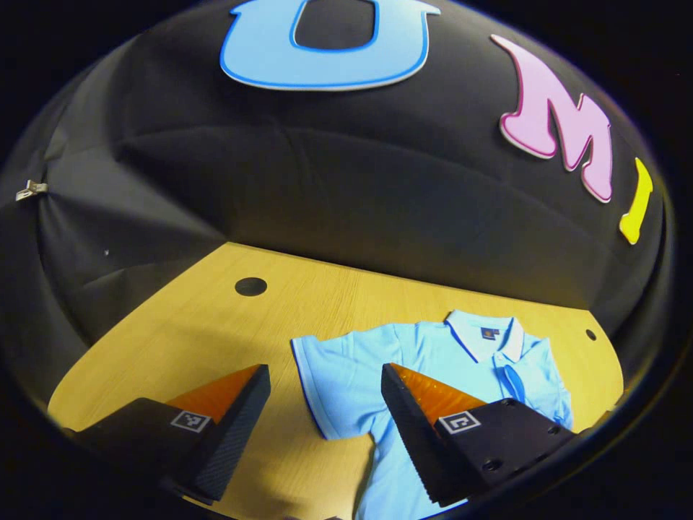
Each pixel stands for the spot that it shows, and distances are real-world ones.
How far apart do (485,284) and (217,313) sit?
1.517ft

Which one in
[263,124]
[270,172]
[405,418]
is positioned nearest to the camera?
[405,418]

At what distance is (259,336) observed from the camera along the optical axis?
25.0 cm

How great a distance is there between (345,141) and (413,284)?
0.958ft

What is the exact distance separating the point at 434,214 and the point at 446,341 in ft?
0.693

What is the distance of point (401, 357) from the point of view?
0.861 feet

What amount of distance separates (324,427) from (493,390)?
0.222 metres

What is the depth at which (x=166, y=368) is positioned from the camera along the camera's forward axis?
16.7 centimetres

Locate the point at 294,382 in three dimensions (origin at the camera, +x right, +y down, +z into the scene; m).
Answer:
(-0.051, 0.142, 0.204)

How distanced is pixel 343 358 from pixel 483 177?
1.053 ft

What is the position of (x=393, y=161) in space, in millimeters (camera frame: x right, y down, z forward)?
(61, -144, 273)

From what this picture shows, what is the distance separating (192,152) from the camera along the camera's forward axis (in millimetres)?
268

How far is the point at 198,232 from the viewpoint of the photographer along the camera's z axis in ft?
1.309

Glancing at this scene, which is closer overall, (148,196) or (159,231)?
(148,196)

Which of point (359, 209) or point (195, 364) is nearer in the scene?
point (195, 364)

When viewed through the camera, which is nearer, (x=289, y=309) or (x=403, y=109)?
(x=403, y=109)

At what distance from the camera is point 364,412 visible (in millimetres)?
180

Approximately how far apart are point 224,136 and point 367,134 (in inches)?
7.94

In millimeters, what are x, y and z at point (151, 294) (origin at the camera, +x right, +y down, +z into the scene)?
(-445, 87, 390)

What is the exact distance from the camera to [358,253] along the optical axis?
401mm

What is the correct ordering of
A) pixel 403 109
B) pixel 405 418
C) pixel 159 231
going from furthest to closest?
pixel 159 231 → pixel 403 109 → pixel 405 418

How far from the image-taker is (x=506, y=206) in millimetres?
283

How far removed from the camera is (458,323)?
33.6 cm
